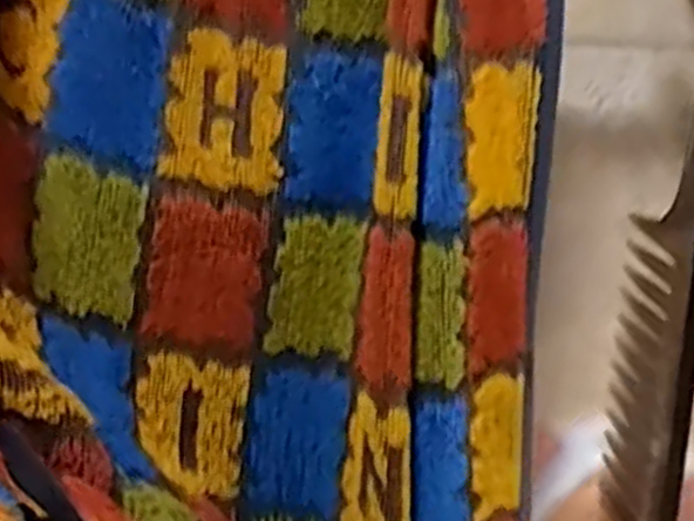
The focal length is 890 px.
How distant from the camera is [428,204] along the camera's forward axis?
0.851 ft

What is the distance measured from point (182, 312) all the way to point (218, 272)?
0.65 inches

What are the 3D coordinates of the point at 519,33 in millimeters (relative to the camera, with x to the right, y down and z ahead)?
(50, -65, 252)

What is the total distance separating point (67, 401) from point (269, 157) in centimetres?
8.7

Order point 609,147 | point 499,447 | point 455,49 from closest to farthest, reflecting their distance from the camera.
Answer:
point 455,49
point 499,447
point 609,147

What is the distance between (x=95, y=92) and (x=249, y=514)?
0.14 metres

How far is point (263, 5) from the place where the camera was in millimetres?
253

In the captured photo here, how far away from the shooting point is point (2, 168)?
0.780ft

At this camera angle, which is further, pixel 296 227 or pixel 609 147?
pixel 609 147

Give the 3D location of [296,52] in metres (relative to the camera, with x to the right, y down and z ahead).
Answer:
(-0.015, -0.060, 0.256)

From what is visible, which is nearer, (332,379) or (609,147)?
(332,379)

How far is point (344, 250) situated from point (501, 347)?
5.7 cm

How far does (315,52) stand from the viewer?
0.26 metres

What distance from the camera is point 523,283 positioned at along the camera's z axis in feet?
0.88

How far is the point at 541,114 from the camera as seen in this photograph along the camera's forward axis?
252 mm

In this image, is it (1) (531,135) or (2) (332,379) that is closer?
(1) (531,135)

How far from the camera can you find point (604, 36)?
0.33 m

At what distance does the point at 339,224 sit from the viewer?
0.909ft

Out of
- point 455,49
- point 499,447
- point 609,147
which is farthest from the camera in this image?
point 609,147

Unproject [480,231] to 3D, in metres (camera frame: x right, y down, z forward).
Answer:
(0.040, -0.009, 0.265)

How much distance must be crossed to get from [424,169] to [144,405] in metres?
0.11

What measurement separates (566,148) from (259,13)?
148mm

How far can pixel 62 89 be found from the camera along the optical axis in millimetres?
256
